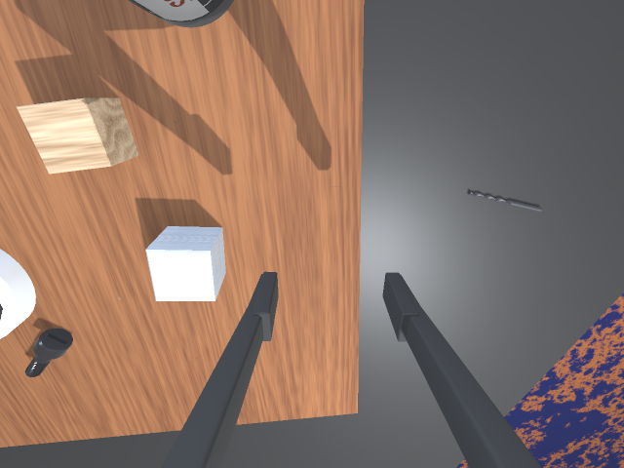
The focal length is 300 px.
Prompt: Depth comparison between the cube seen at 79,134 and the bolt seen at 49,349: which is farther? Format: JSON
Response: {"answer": "bolt"}

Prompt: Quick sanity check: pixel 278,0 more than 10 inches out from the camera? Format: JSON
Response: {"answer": false}

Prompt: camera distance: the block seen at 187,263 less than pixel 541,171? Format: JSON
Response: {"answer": true}

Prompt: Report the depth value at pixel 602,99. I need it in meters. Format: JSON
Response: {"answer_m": 0.206}

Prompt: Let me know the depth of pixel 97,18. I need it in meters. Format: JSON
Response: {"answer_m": 0.169}

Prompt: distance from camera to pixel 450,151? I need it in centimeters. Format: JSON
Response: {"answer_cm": 21.4}

